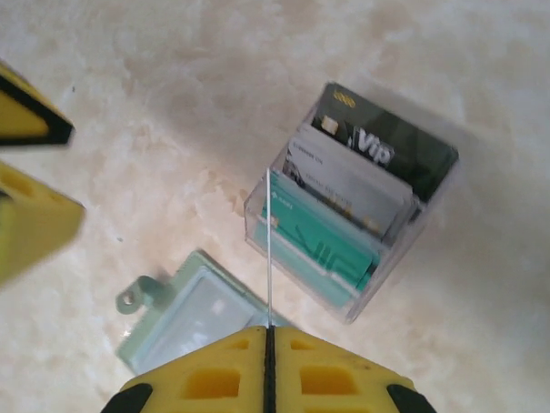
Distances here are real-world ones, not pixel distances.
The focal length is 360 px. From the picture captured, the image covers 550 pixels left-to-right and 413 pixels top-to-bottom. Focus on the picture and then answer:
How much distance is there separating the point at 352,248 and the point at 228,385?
0.162 metres

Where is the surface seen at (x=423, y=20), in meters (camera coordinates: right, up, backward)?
(0.134, 0.168, -0.325)

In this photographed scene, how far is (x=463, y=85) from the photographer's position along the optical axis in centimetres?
29.6

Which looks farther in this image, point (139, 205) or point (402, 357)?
point (139, 205)

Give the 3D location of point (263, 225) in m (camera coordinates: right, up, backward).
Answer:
(-0.009, -0.014, -0.261)

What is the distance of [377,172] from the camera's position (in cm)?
21.9

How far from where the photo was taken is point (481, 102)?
0.288m

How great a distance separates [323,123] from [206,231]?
133mm

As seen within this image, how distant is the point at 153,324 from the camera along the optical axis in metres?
0.283

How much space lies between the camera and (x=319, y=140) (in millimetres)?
234

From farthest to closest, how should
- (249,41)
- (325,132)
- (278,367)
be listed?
(249,41) > (325,132) > (278,367)

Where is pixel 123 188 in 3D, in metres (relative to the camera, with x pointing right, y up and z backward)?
(-0.145, 0.017, -0.337)

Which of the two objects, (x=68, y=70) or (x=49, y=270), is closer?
(x=49, y=270)

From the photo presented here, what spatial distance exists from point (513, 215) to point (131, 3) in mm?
455

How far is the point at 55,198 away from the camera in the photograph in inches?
4.84

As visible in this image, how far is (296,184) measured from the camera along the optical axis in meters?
0.243

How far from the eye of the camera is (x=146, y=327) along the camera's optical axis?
0.283 metres

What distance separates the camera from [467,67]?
30.0 cm

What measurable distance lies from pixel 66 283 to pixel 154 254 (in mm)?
88

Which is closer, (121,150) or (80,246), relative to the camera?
(80,246)

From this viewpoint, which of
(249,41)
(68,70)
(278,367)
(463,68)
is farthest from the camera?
(68,70)

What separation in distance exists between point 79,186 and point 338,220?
0.267 m

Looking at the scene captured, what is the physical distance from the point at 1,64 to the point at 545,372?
0.366 m
